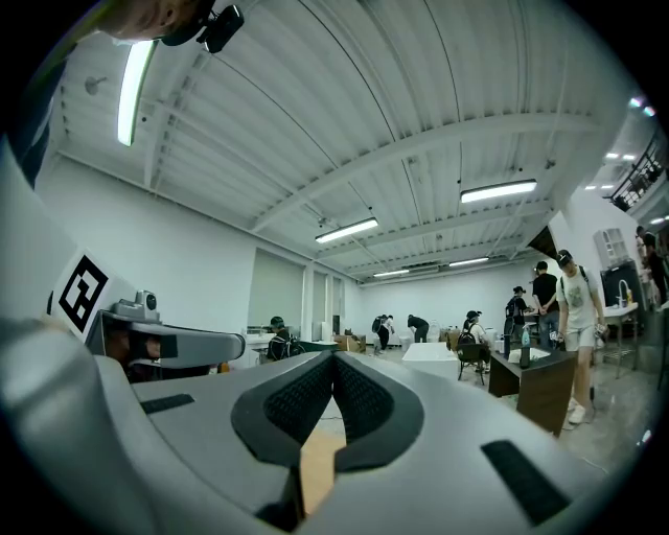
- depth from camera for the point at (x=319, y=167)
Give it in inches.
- approximately 67.2 inches
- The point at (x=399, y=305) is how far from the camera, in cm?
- approximately 507.9 centimeters
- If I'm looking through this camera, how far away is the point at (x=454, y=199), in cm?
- approximately 204.6 centimeters
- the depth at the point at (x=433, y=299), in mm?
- approximately 4517 millimeters
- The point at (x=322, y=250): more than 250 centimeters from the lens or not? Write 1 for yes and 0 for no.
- 1
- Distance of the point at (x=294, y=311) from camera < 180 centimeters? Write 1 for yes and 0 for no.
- 0
